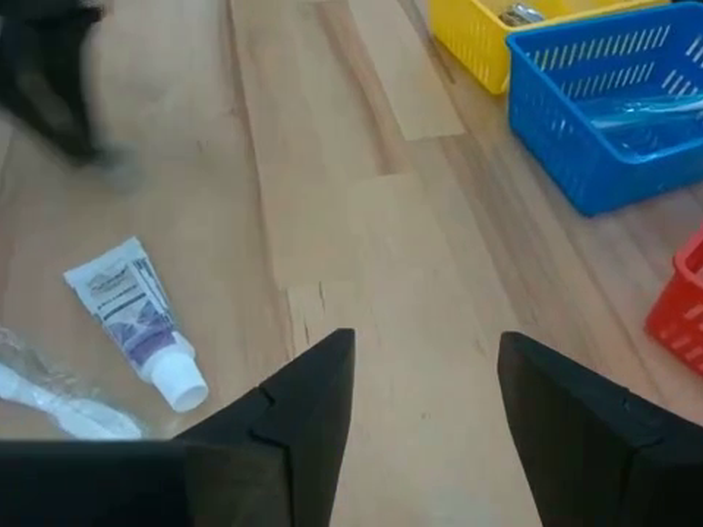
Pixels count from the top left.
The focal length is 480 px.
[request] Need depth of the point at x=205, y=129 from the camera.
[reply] Looks like 30.4 centimeters.
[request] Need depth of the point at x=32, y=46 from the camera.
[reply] Looks like 23.5 centimeters.
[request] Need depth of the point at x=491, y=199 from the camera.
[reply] Looks like 27.1 centimeters.
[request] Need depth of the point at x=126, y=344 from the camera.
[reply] Looks like 20.3 centimeters.
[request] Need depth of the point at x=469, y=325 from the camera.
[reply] Looks like 22.6 centimeters.
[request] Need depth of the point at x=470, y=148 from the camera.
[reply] Looks like 29.6 centimeters.
